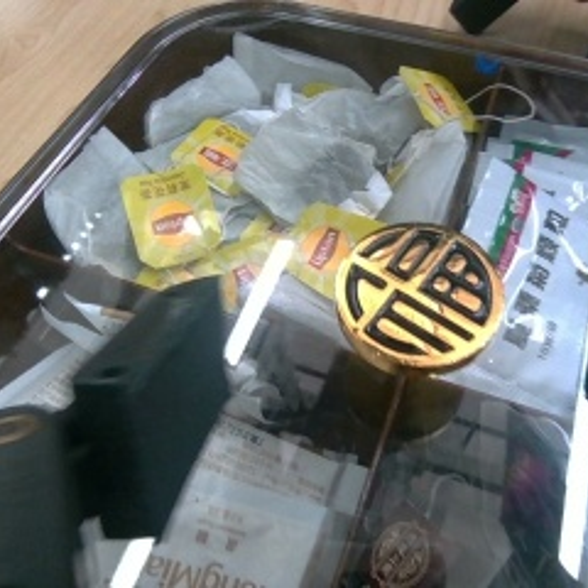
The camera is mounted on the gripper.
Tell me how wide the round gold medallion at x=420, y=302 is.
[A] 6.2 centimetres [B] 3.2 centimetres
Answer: B
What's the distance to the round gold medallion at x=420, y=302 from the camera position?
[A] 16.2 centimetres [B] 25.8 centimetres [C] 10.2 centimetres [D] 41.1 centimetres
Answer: C
